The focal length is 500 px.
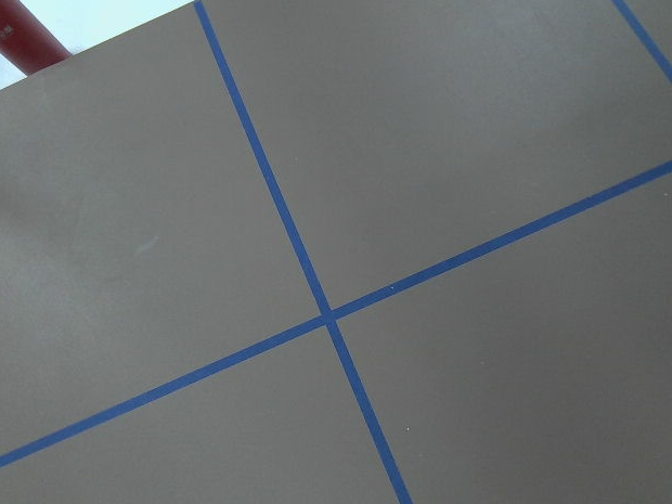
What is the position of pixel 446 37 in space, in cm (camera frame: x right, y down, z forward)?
(11.5, -22.4, 52.8)

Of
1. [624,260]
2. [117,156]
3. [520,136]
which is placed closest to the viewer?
[624,260]

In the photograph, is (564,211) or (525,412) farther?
(564,211)

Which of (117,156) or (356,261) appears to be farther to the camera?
(117,156)

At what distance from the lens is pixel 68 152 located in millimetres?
545

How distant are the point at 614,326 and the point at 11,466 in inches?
22.20

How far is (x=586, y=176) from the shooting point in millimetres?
475

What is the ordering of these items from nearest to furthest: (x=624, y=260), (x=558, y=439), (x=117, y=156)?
(x=558, y=439)
(x=624, y=260)
(x=117, y=156)

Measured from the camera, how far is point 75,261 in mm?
512

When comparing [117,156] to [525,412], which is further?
[117,156]

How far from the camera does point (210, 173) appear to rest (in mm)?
519

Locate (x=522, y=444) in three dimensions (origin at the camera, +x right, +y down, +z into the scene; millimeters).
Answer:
(158, 163, 425)

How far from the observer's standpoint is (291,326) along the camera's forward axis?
0.471m

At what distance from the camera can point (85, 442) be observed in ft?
1.526

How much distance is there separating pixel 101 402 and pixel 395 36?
47.1 centimetres

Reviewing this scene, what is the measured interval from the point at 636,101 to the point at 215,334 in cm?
46.3

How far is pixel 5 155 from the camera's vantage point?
0.553m

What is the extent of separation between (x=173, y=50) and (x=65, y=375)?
0.362m

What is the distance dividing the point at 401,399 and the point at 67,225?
380mm

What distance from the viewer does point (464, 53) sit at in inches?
20.51

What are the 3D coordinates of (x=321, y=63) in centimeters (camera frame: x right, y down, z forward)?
(-1.6, -20.0, 53.7)

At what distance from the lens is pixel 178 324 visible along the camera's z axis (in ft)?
1.586

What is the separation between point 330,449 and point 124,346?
0.219m
